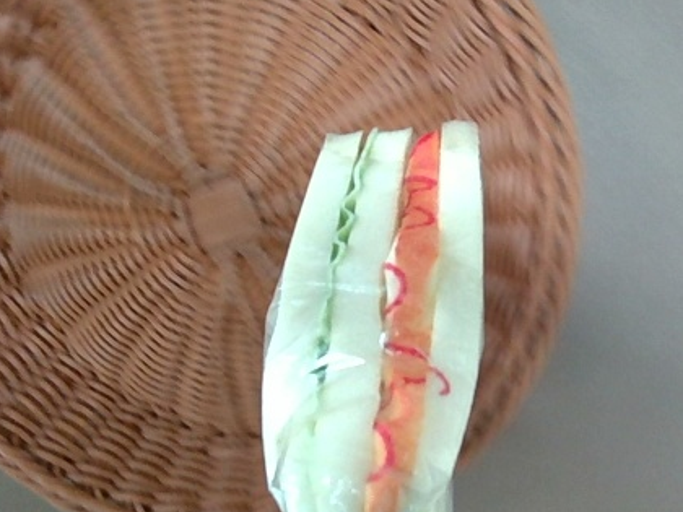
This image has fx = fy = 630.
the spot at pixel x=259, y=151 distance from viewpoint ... 28.5 centimeters
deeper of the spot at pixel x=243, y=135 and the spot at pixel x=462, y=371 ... the spot at pixel x=243, y=135
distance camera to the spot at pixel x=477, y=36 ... 23.3 centimeters
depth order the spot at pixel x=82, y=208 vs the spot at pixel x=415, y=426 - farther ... the spot at pixel x=82, y=208
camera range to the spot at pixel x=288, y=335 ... 14.5 centimeters
